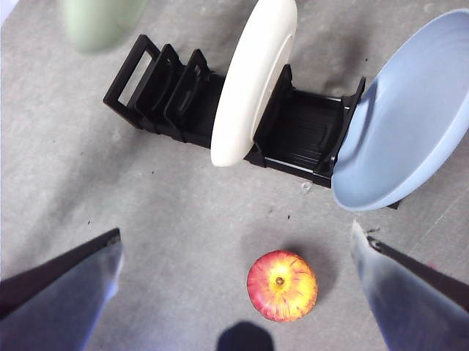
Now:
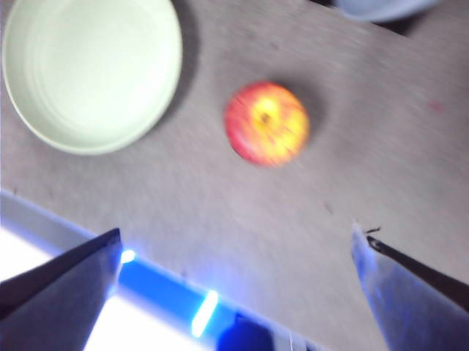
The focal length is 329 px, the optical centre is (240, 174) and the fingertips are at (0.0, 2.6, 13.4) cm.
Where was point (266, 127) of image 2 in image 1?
[280, 289]
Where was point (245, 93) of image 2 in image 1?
[263, 259]
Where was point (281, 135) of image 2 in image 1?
[292, 296]
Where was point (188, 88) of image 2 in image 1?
[221, 251]
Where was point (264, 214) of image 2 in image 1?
out of view
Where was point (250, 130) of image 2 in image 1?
[266, 291]
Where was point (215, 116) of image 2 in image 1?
[242, 274]
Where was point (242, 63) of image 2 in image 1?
[264, 230]
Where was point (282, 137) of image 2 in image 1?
[293, 297]
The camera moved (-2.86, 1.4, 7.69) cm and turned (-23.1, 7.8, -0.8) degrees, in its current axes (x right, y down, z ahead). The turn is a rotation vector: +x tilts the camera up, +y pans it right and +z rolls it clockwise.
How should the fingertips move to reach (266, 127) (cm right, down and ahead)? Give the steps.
Same point in image 1: (280, 289)
Lens distortion: small
Without the rotation = (280, 289) rotated by (23.1, -7.8, 0.8) degrees = (233, 152)
Disparity in x = 233 - 266 = -33 px
Pixels from centre = 233 - 240 = -7 px
Depth = (focal length · move right - pixels from centre · move ahead) / disparity = (329 · (-2.86) - (-7) · 7.69) / (-33) = (-940.94 - (-53.83)) / (-33) = -887.11 / (-33) = 26.9 cm
Right of the camera = (x - centre x) · depth / focal length = (266 - 240) · 26.9 / 329 = 2.1 cm
Down from the camera = (y - centre y) · depth / focal length = (127 - 174) · 26.9 / 329 = -3.8 cm
Offset = (right, down, depth) - fingertips = (2.1, -3.8, 26.9) - (0.0, 2.6, 13.4) = (2.1, -6.4, 13.5) cm
Is that point where the fingertips would close? no
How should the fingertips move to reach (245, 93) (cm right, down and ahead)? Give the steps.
Same point in image 1: (263, 259)
Lens distortion: small
Without the rotation = (263, 259) rotated by (23.1, -7.8, 0.8) degrees = (217, 124)
Disparity in y = 124 - 93 = 31 px
Pixels from centre = 124 - 174 = -50 px
Depth = (focal length · move down - pixels from centre · move ahead) / disparity = (329 · 1.4 - (-50) · 7.69) / 31 = (460.6 - (-384.5)) / 31 = 845.1 / 31 = 27.3 cm
Right of the camera = (x - centre x) · depth / focal length = (245 - 240) · 27.3 / 329 = 0.4 cm
Down from the camera = (y - centre y) · depth / focal length = (93 - 174) · 27.3 / 329 = -6.7 cm
Offset = (right, down, depth) - fingertips = (0.4, -6.7, 27.3) - (0.0, 2.6, 13.4) = (0.4, -9.3, 13.9) cm
Is that point where the fingertips would close? no
